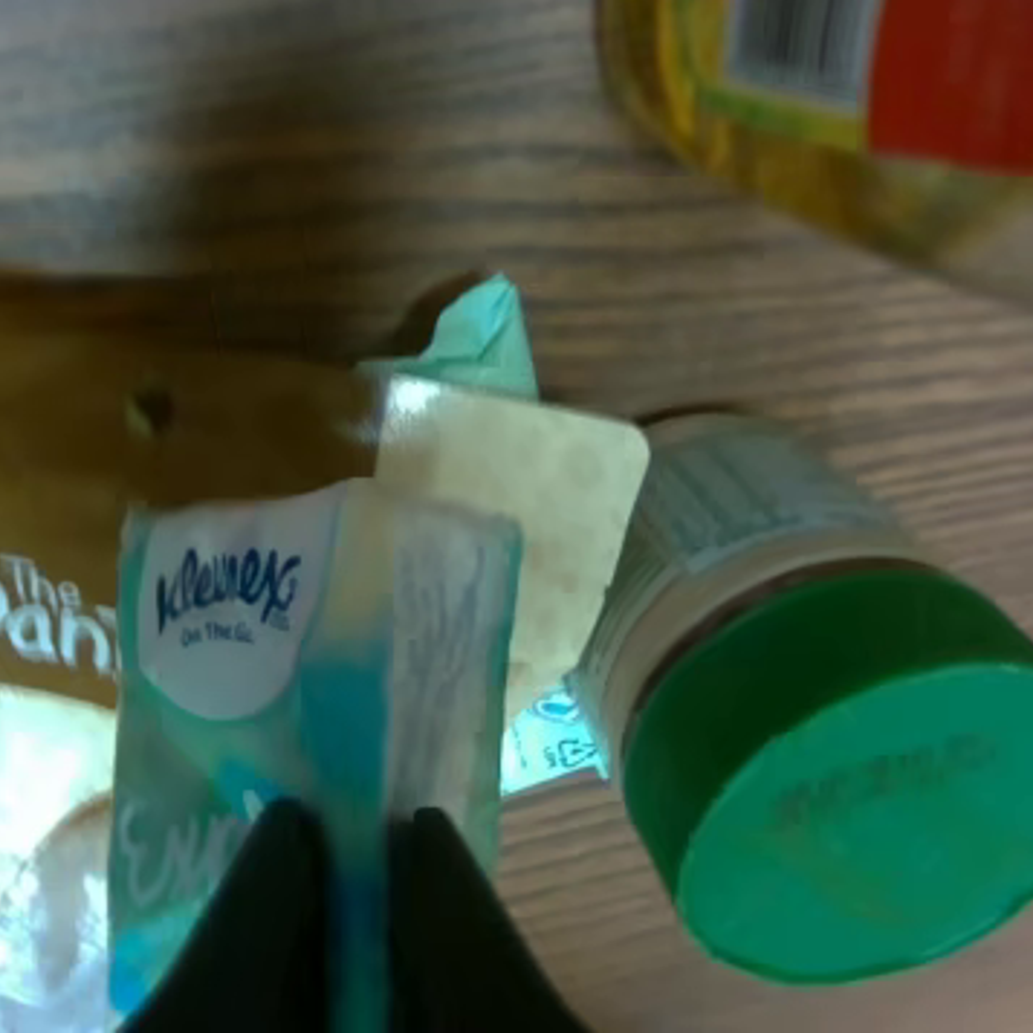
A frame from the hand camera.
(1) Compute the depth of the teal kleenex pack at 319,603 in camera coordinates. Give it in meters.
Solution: 0.09 meters
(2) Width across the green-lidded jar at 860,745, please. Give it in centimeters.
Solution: 8 centimeters
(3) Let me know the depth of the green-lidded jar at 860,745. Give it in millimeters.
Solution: 123 millimeters
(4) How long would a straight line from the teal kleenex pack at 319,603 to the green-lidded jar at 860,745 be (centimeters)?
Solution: 8 centimeters
